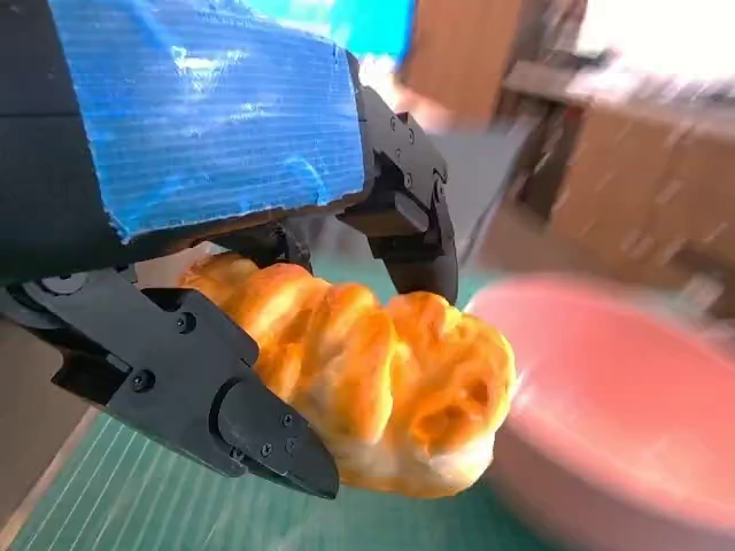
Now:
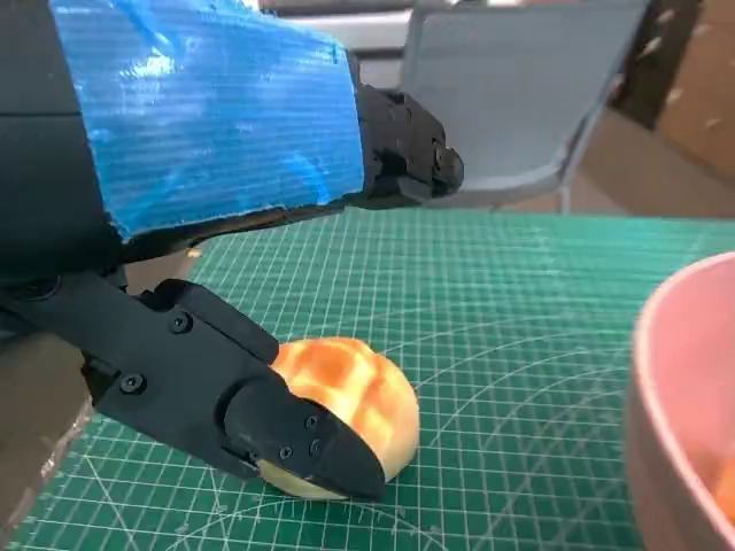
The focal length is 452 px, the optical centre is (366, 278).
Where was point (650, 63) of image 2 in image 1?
[539, 175]
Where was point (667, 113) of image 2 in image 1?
[552, 216]
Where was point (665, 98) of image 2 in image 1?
[550, 204]
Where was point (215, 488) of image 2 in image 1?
hidden
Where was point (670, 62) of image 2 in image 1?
[553, 177]
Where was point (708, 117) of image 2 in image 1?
[581, 223]
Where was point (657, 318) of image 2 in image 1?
[475, 312]
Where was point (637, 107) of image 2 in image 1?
[530, 209]
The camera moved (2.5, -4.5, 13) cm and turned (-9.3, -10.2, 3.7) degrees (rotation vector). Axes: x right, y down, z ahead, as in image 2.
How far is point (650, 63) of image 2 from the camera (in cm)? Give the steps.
In image 1: (539, 175)
Lens distortion: small
With the camera's turn undone = (539, 175) rotated by (9.3, 10.2, -3.7) degrees = (642, 64)
Parallax in x = 642 - 650 = -8 px, too small to triangulate
Estimated depth ≈ 237.5 cm
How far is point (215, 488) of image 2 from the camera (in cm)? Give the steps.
In image 1: hidden, so can't triangulate
Estimated depth ≈ 19.2 cm
